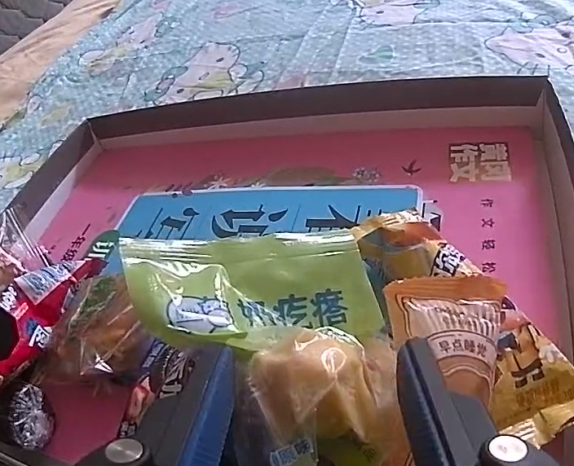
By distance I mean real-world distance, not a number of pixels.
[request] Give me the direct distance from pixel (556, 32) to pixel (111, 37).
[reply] 47.6 centimetres
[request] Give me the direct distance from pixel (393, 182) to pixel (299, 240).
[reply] 9.4 centimetres
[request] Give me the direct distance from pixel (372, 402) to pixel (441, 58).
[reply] 27.6 centimetres
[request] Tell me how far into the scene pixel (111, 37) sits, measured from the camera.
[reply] 54.0 centimetres
